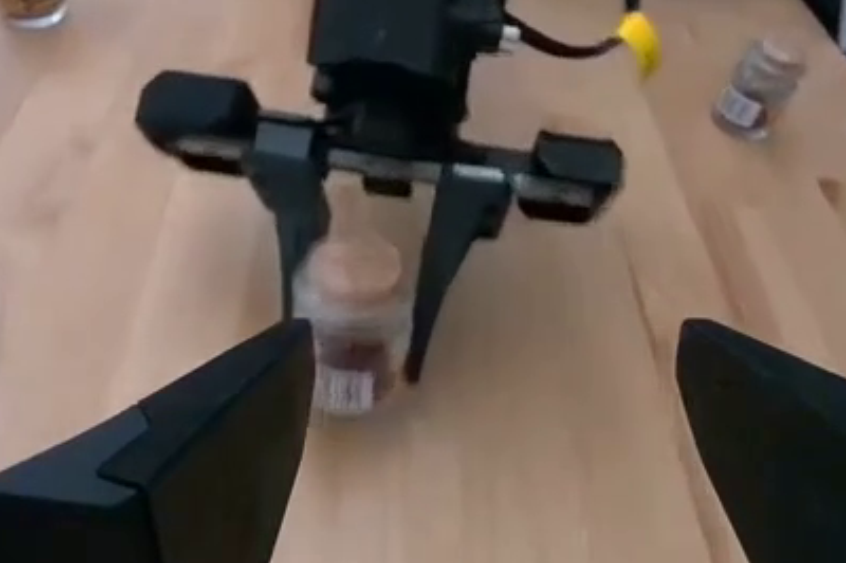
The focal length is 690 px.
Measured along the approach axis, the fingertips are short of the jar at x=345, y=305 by 10 centimeters.
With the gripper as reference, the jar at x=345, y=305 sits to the left.
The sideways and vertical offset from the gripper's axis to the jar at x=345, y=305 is 4 centimeters to the left and 4 centimeters down.
